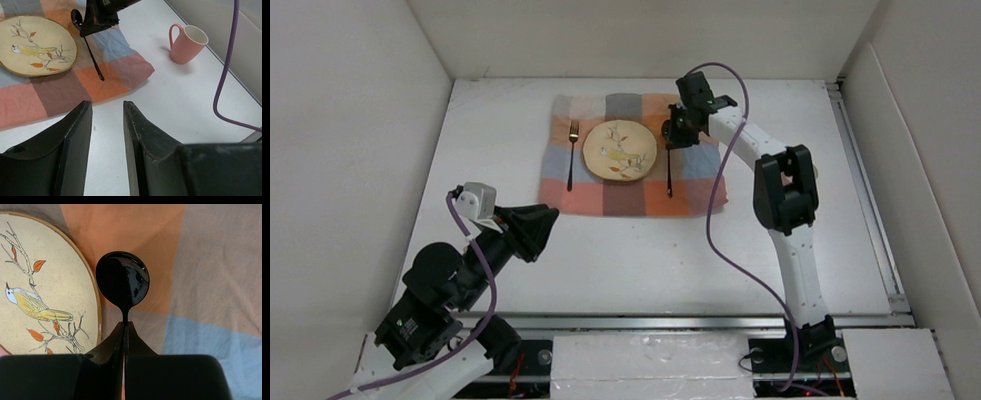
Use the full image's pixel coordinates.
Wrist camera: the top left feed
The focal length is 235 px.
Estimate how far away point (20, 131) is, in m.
0.433
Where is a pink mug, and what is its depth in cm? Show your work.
Pixel: (185, 43)
Opposite edges: (188, 25), (188, 61)
Size in pixels = 61 - 25 = 36 px
Actual size ≈ 10.8 cm
Distance = focal length × actual size / size in pixels = 235 × 10.8 / 36 = 70.5 cm
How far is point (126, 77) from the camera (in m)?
0.589
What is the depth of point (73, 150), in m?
0.089
